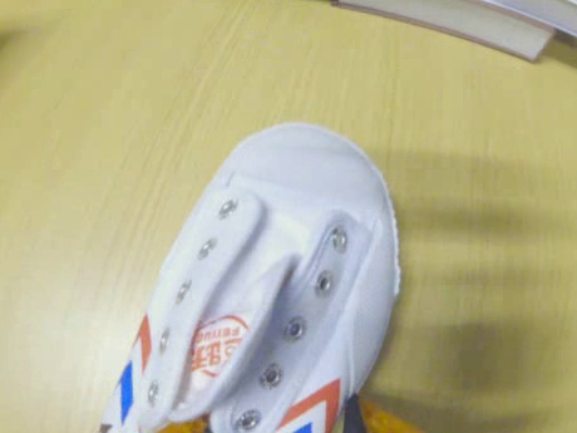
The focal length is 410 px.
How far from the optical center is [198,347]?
0.398ft

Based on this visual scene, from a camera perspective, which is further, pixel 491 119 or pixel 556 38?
pixel 556 38

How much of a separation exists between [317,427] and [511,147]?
21.5cm

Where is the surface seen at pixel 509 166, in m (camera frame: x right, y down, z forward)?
(0.135, -0.038, 0.225)

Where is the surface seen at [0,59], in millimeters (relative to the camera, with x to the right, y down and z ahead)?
(-245, -163, 265)

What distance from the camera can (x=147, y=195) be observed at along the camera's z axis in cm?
21.7

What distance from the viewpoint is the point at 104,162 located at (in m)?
0.225

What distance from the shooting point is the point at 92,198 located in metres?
0.217

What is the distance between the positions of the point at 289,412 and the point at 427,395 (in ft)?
0.306

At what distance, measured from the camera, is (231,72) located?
24.7cm

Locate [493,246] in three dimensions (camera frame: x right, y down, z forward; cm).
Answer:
(11.3, 1.7, 20.7)

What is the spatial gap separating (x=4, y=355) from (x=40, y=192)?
11.4 centimetres

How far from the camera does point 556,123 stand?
0.239 m

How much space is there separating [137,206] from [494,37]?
0.927 feet

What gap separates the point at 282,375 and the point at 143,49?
25.7cm

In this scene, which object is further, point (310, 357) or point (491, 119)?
point (491, 119)

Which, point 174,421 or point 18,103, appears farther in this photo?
point 18,103

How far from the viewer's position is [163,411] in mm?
118

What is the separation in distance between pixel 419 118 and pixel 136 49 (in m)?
0.200

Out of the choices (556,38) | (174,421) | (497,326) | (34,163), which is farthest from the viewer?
(556,38)

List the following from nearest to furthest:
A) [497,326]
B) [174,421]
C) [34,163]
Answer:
[174,421], [497,326], [34,163]

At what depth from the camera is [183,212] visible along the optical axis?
21.3 cm

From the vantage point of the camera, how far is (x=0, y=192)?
0.721 ft
